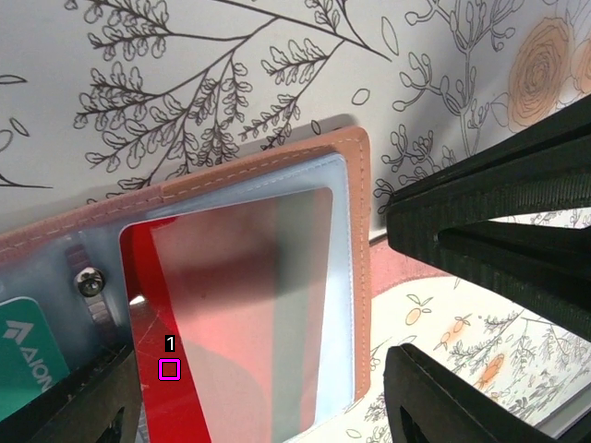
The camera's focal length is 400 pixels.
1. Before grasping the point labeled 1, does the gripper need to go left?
yep
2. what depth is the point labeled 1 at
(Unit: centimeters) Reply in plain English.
Approximately 10.3 cm.
